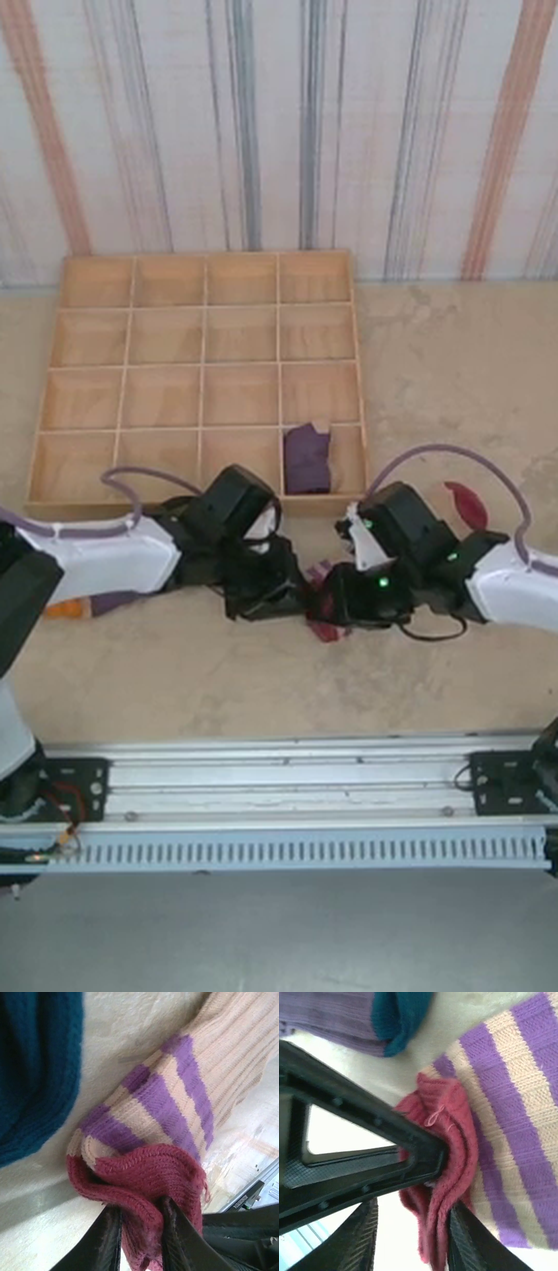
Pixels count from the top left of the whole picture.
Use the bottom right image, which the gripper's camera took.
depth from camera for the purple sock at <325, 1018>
15.0 cm.
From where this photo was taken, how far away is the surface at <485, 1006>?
9.9 cm.
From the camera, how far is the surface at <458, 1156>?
8.9 cm.
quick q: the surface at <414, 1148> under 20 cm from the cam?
Yes.
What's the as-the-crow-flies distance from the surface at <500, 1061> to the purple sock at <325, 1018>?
12.0 cm.
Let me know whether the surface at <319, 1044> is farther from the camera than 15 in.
No.
